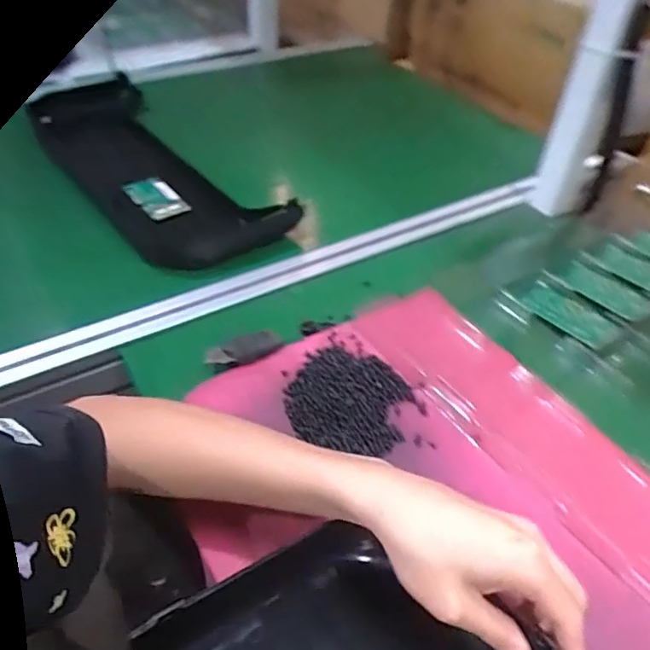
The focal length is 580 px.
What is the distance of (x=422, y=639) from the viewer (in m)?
0.349

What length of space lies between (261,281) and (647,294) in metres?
0.425

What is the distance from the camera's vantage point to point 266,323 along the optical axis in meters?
0.597

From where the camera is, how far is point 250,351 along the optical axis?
21.28 inches

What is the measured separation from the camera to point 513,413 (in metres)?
0.517

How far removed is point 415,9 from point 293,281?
0.889 m

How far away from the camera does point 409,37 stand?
136.5cm

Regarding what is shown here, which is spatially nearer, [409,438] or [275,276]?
[409,438]

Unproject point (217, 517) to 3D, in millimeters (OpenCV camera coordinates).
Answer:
(-79, 141, 425)

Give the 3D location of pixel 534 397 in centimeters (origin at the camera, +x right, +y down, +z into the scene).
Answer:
(19.1, 6.6, 52.9)

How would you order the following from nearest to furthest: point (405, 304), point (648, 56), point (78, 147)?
point (405, 304) < point (78, 147) < point (648, 56)

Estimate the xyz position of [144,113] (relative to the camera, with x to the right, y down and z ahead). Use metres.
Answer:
(-0.311, -0.365, 0.999)

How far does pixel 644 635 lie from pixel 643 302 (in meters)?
0.369

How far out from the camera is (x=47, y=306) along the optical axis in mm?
664

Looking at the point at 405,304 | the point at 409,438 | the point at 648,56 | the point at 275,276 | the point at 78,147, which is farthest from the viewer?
the point at 648,56

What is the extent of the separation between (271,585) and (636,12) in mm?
626

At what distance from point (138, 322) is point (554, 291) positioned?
442 mm

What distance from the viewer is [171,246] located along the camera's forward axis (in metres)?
0.668

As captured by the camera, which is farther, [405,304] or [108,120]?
[108,120]

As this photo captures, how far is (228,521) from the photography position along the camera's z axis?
1.397 feet

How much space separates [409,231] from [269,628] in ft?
1.691

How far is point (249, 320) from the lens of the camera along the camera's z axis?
1.969 ft

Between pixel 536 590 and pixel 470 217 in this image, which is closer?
pixel 536 590
